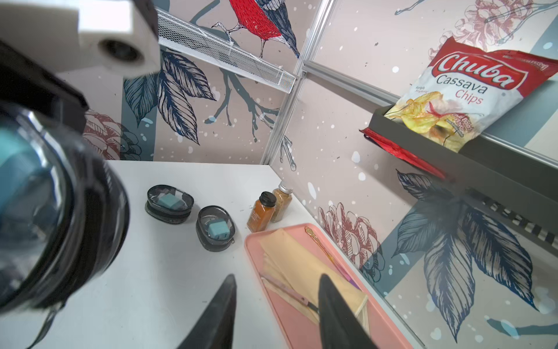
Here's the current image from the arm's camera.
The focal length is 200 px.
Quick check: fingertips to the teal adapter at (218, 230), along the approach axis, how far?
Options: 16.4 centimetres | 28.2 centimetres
28.2 centimetres
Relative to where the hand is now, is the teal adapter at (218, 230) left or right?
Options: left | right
left
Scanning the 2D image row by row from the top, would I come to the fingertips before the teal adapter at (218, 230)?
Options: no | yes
no
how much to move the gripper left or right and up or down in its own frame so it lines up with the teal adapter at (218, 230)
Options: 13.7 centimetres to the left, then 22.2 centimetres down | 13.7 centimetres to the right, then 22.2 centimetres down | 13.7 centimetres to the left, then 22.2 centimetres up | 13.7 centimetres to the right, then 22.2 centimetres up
13.7 centimetres to the left, then 22.2 centimetres down
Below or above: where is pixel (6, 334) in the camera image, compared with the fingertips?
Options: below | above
below
